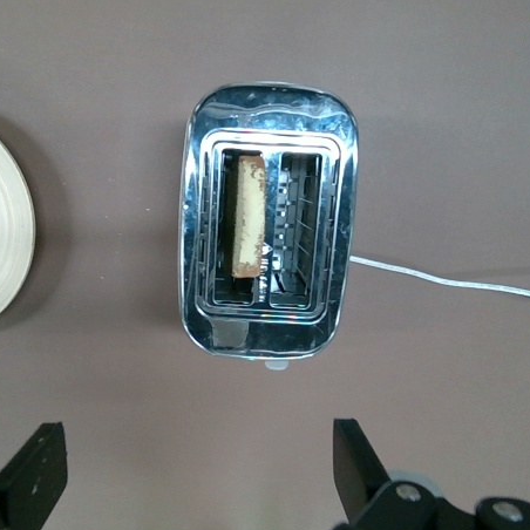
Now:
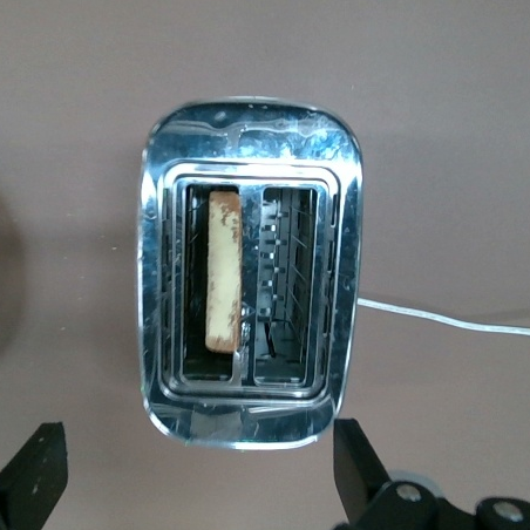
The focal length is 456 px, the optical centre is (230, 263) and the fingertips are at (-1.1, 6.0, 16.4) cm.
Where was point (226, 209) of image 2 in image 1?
[255, 166]
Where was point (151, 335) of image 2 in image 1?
[190, 267]
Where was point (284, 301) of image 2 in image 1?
[291, 251]
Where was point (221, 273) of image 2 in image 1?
[250, 213]
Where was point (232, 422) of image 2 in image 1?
[252, 337]
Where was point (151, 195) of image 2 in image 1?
[194, 156]
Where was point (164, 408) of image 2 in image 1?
[198, 325]
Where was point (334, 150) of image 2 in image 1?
[337, 124]
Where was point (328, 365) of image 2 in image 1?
[328, 293]
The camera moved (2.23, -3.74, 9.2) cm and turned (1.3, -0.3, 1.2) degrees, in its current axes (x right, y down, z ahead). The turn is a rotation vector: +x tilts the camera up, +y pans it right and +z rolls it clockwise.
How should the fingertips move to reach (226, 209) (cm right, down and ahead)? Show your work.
Match in image 1: (255, 166)
Lens distortion: small
Corrected for the turn = (255, 166) rotated by (-1.3, 0.3, -1.2) degrees = (255, 176)
Disparity in y = 176 - 209 = -33 px
Pixels from centre = 176 - 263 = -87 px
Depth = (focal length × move down - pixels from centre × move ahead) / disparity = (456 × (-3.74) - (-87) × 9.2) / (-33) = (-1705.44 - (-800.4)) / (-33) = -905.04 / (-33) = 27.4 cm
Right of the camera = (x - centre x) × depth / focal length = (226 - 230) × 27.4 / 456 = -0.2 cm
Down from the camera = (y - centre y) × depth / focal length = (209 - 263) × 27.4 / 456 = -3.2 cm
Offset = (right, down, depth) - fingertips = (-0.2, -3.2, 27.4) - (-1.1, 6.0, 16.4) = (0.9, -9.2, 11.0) cm
Would the fingertips close on that exact spot? no
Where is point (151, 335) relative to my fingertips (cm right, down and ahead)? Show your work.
Match in image 1: (190, 267)
Lens distortion: small
Corrected for the turn = (190, 267) rotated by (-1.3, 0.3, -1.2) degrees = (193, 278)
Disparity in y = 278 - 335 = -57 px
Pixels from centre = 278 - 263 = 15 px
Depth = (focal length × move down - pixels from centre × move ahead) / disparity = (456 × (-3.74) - 15 × 9.2) / (-57) = (-1705.44 - 138) / (-57) = -1843.44 / (-57) = 32.3 cm
Right of the camera = (x - centre x) × depth / focal length = (151 - 230) × 32.3 / 456 = -5.6 cm
Down from the camera = (y - centre y) × depth / focal length = (335 - 263) × 32.3 / 456 = 5.1 cm
Offset = (right, down, depth) - fingertips = (-5.6, 5.1, 32.3) - (-1.1, 6.0, 16.4) = (-4.5, -0.9, 15.9) cm
Would the fingertips close on that exact spot? no
